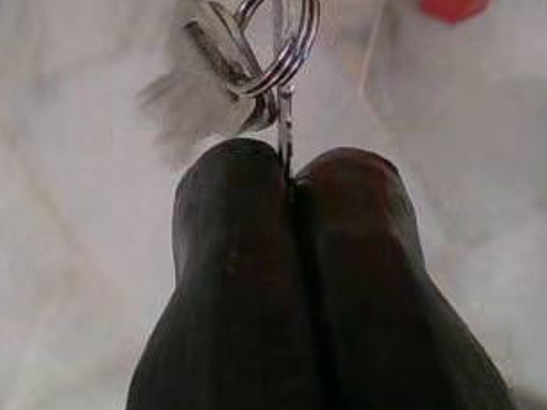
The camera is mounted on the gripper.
point x=378, y=97 depth estimate ... 65.2 cm
point x=408, y=253 depth estimate ... 7.4 cm
point x=33, y=357 depth estimate ... 62.8 cm
